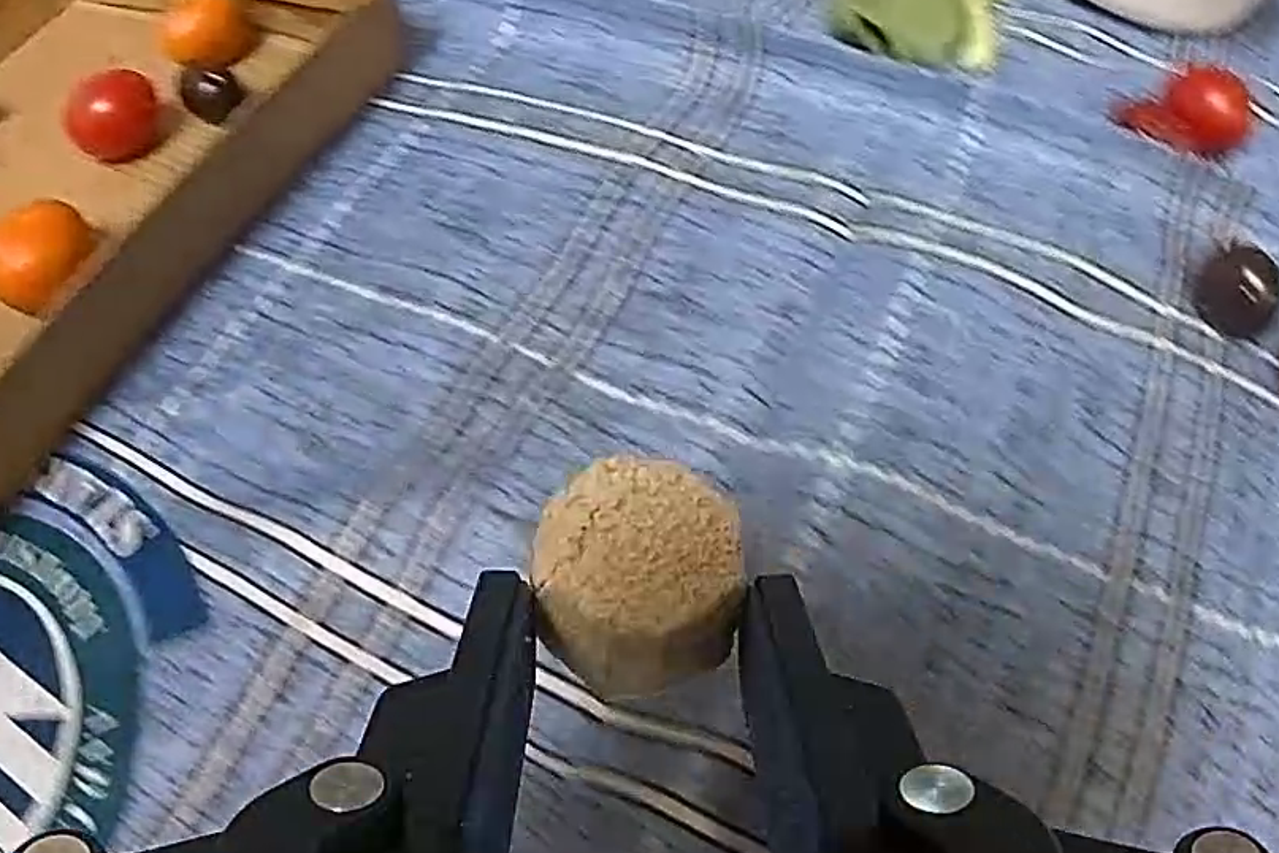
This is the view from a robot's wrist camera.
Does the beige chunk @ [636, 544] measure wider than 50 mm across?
no
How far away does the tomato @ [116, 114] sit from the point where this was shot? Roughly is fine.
approx. 271 mm
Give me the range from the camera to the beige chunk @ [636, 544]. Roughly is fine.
approx. 118 mm
